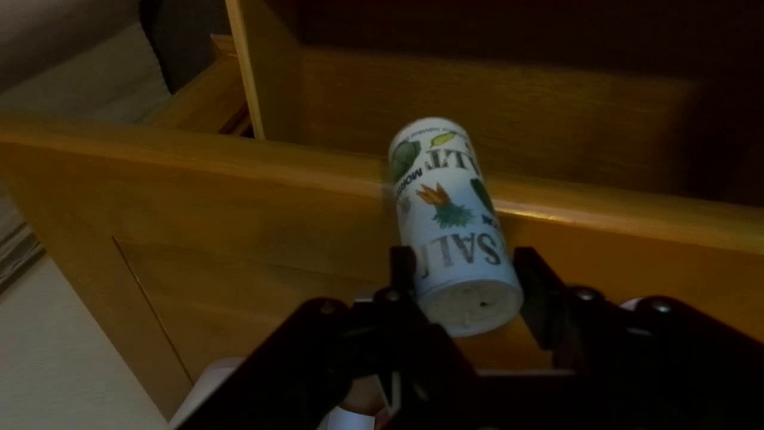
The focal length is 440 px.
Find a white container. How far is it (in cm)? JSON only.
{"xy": [465, 279], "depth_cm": 14.3}
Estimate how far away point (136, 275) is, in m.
0.378
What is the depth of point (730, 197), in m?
0.458
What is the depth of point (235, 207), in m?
0.294
